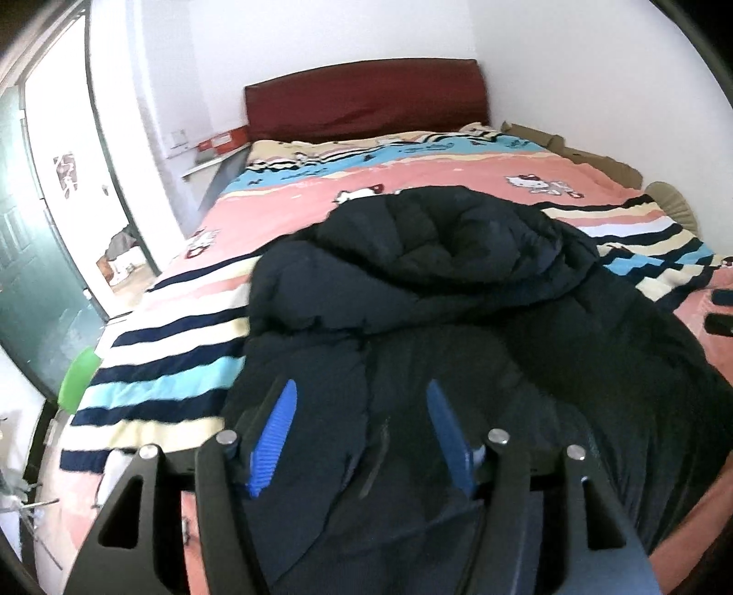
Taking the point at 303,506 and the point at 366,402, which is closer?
the point at 303,506

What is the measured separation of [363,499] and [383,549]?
3.3cm

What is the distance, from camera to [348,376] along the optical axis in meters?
0.23

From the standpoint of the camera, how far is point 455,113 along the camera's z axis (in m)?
1.33

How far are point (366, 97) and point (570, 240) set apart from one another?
1461 mm

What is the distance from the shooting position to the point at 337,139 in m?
1.39

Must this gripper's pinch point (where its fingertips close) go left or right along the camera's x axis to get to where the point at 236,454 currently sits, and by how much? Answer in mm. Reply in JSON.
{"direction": "left", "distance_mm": 37}

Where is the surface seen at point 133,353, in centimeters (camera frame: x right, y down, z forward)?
(-39.3, 7.6, 35.7)

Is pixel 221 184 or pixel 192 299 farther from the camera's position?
pixel 221 184

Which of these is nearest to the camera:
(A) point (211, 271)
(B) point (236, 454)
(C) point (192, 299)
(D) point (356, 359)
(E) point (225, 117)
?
(B) point (236, 454)

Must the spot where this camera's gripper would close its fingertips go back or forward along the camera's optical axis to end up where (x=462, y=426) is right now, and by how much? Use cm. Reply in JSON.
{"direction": "back", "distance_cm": 5.4}

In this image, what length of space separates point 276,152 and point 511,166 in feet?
3.78

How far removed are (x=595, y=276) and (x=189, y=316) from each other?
24.65 inches

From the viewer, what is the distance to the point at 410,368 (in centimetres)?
22.2

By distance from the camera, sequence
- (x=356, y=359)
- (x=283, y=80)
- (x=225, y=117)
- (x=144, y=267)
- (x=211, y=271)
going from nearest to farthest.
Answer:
(x=356, y=359) < (x=211, y=271) < (x=283, y=80) < (x=225, y=117) < (x=144, y=267)

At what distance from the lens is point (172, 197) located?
1.02 metres

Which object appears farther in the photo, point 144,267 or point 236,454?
point 144,267

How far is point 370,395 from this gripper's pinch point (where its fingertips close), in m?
0.08

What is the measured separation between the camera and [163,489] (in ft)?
0.16

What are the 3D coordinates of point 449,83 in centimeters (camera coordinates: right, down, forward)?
(50.9, -134.5, 122.0)

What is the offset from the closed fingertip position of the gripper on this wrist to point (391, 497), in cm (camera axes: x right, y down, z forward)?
(1.6, 7.0, 0.0)

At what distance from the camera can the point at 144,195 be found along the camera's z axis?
3.062 feet

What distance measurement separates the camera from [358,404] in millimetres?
203

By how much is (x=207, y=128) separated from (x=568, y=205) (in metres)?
1.87

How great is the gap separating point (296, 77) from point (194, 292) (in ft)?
4.80

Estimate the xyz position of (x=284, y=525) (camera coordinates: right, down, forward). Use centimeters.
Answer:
(-4.7, 13.0, 12.7)

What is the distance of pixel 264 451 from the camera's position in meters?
0.07
